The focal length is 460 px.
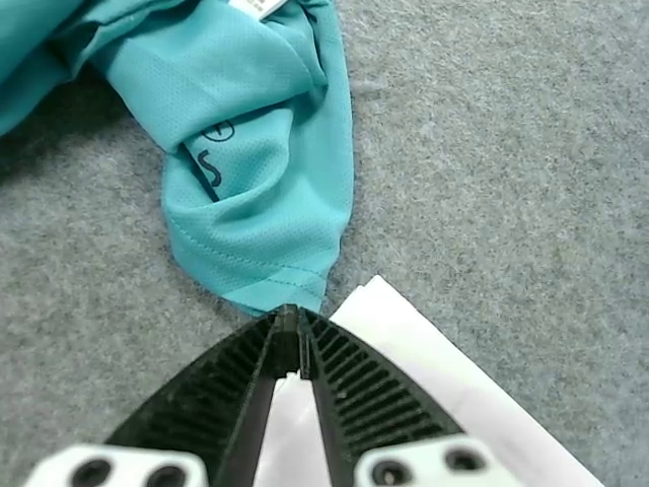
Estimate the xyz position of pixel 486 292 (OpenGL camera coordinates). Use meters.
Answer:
(0.067, -0.021, -0.180)

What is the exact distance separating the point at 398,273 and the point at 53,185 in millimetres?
126

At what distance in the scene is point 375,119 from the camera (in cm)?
19.5

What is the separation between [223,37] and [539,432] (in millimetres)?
173

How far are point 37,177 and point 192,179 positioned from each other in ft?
0.181

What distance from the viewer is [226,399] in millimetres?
93

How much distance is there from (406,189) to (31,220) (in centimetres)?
13.6

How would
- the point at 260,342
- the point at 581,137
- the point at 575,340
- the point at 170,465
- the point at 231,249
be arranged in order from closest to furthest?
the point at 170,465, the point at 260,342, the point at 231,249, the point at 575,340, the point at 581,137

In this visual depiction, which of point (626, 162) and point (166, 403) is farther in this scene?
point (626, 162)

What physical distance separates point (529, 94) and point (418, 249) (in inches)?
3.93

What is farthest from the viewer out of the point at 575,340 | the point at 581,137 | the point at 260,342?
the point at 581,137

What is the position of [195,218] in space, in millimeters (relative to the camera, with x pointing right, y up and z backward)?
(-36, 6, -140)

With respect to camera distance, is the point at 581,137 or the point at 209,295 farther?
the point at 581,137

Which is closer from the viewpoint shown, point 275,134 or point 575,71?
point 275,134

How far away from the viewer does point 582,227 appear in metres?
0.199

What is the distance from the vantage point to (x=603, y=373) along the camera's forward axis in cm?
18.0

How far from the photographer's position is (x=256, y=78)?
0.506 feet

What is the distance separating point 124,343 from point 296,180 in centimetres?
7.8

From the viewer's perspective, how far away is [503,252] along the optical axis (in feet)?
0.615

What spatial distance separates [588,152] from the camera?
21.3 centimetres

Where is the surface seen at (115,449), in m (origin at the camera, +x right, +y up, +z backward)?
(-0.033, -0.034, -0.076)

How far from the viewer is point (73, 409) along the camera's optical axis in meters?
0.139

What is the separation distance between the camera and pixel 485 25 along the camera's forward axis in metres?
0.224
